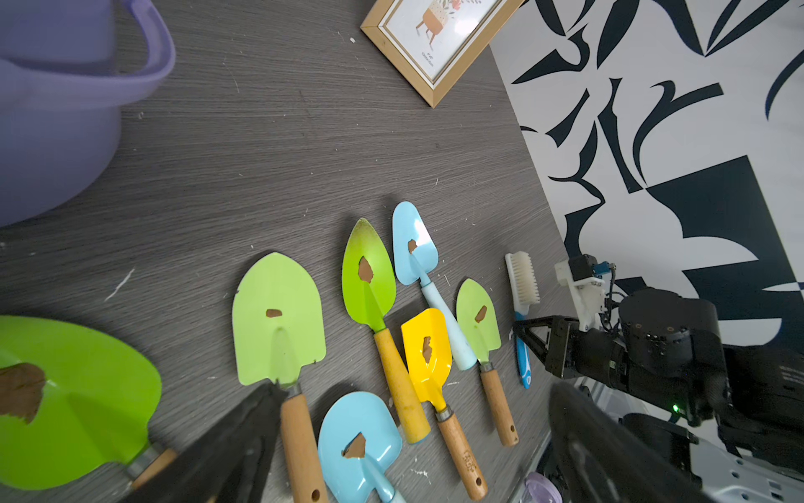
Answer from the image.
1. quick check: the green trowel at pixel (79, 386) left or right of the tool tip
left
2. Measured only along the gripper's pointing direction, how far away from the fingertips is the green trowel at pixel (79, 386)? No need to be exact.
0.05 meters
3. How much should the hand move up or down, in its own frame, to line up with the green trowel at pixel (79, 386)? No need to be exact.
down 0.06 meters
